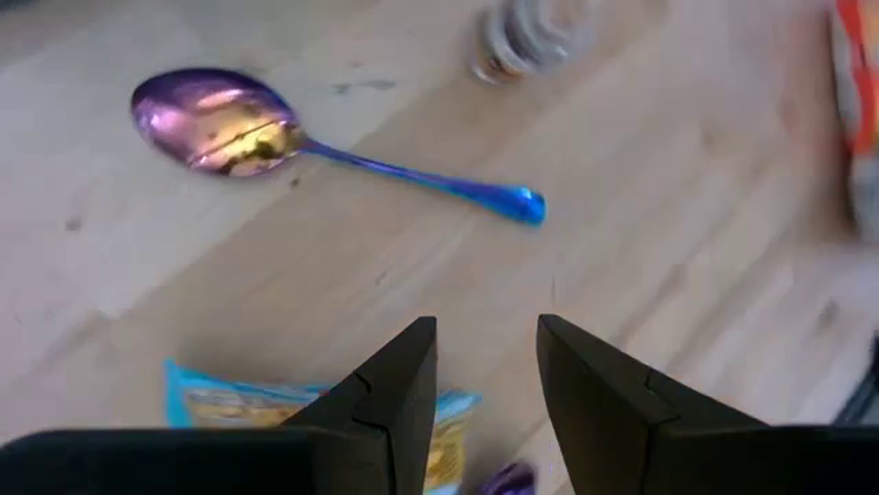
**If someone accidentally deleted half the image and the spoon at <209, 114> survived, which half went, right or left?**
Right

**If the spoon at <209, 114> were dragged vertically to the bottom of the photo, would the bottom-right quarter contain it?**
No

